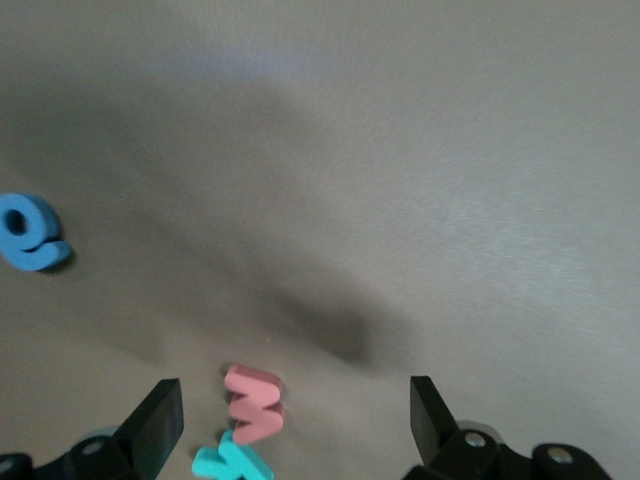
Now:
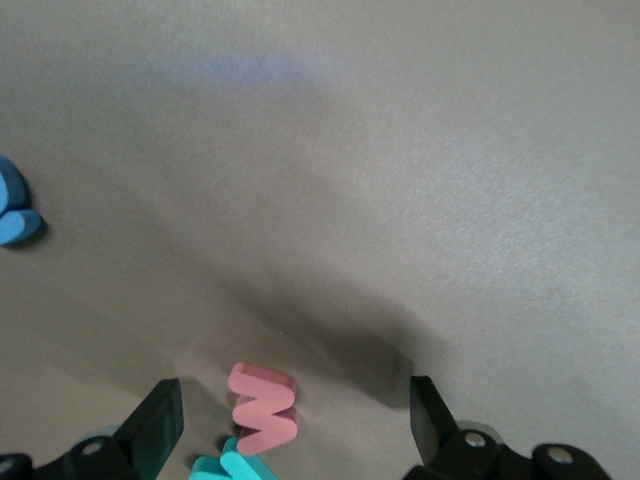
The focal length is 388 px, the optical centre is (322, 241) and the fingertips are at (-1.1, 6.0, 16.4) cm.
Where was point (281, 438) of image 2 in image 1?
[270, 429]
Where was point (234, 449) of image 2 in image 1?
[230, 439]
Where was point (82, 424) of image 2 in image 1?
[86, 420]
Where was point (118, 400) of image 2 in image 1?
[122, 398]
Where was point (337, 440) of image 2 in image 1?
[318, 430]
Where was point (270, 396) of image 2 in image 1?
[259, 394]
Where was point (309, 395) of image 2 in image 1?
[293, 391]
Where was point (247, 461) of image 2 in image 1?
[242, 450]
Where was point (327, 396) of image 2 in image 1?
[310, 391]
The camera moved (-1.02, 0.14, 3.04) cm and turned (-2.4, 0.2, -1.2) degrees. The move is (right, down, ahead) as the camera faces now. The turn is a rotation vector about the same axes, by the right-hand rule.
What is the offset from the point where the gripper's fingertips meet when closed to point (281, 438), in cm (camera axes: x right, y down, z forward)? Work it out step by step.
Same point in image 1: (270, 429)
Lens distortion: small
Without the rotation = (270, 429) rotated by (2.4, -0.2, 1.2) degrees = (266, 408)
Shift in y = 408 − 438 = -30 px
Pixels from centre = 408 − 241 = 167 px
Depth = (focal length × move down − pixels from centre × move ahead) ÷ shift = (388 × 0.14 − 167 × 3.04) ÷ (-30) = (54.32 − 507.68) ÷ (-30) = -453.36 ÷ (-30) = 15.1 cm
Right of the camera = (x − centre x) × depth ÷ focal length = (281 − 322) × 15.1 ÷ 388 = -1.6 cm
Down from the camera = (y − centre y) × depth ÷ focal length = (438 − 241) × 15.1 ÷ 388 = 7.7 cm
Offset = (right, down, depth) − fingertips = (-1.6, 7.7, 15.1) − (-1.1, 6.0, 16.4) = (-0.5, 1.7, -1.3) cm
Between the fingers? maybe
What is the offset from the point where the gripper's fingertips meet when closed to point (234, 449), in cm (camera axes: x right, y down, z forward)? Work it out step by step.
Same point in image 1: (230, 439)
Lens distortion: small
Without the rotation = (230, 439) rotated by (2.4, -0.2, 1.2) degrees = (227, 417)
Shift in y = 417 − 449 = -32 px
Pixels from centre = 417 − 241 = 176 px
Depth = (focal length × move down − pixels from centre × move ahead) ÷ shift = (388 × 0.14 − 176 × 3.04) ÷ (-32) = (54.32 − 535.04) ÷ (-32) = -480.72 ÷ (-32) = 15.0 cm
Right of the camera = (x − centre x) × depth ÷ focal length = (234 − 322) × 15.0 ÷ 388 = -3.4 cm
Down from the camera = (y − centre y) × depth ÷ focal length = (449 − 241) × 15.0 ÷ 388 = 8.0 cm
Offset = (right, down, depth) − fingertips = (-3.4, 8.0, 15.0) − (-1.1, 6.0, 16.4) = (-2.3, 2.0, -1.4) cm
Between the fingers? no
